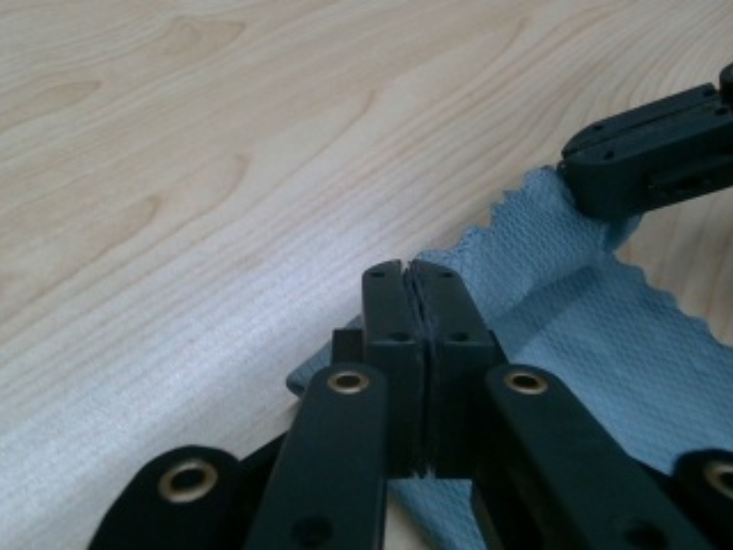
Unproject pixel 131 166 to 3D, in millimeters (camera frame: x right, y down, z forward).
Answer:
(-77, -36, 160)

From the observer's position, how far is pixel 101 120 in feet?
0.55

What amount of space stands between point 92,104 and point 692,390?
0.707 feet

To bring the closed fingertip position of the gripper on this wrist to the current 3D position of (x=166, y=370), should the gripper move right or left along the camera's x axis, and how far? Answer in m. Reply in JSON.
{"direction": "left", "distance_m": 0.061}

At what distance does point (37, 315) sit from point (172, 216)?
46 millimetres

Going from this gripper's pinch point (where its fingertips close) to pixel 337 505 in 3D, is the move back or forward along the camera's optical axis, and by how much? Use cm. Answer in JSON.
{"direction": "back", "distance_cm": 6.4}

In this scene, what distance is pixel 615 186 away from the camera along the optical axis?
0.13 m

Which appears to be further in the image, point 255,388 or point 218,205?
point 218,205

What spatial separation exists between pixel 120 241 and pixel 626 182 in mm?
144

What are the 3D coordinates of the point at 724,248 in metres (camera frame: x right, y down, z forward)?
(0.140, -0.010, 0.196)

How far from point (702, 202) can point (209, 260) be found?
198mm

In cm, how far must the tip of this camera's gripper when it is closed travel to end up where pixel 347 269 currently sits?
4.6

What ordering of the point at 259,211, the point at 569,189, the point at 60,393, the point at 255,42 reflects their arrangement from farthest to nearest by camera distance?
the point at 255,42 → the point at 259,211 → the point at 569,189 → the point at 60,393

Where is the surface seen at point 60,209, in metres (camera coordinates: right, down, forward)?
(-0.092, -0.020, 0.147)

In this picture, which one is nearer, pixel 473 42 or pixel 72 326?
pixel 72 326

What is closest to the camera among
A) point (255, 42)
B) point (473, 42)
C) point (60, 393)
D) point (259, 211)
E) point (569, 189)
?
point (60, 393)

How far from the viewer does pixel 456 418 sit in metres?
0.07

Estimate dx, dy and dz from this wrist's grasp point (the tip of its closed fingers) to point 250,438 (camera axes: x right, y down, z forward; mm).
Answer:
(-37, 35, 11)

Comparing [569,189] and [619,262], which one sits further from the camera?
[619,262]

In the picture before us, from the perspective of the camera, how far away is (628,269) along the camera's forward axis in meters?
0.17

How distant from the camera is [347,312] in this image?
14.8cm

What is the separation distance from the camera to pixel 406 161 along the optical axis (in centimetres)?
18.6

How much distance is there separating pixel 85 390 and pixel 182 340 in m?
0.03

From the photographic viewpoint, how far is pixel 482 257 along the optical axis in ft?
0.43

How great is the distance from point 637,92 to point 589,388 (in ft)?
0.57

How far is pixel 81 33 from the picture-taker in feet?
0.62

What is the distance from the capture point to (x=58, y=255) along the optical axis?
0.455ft
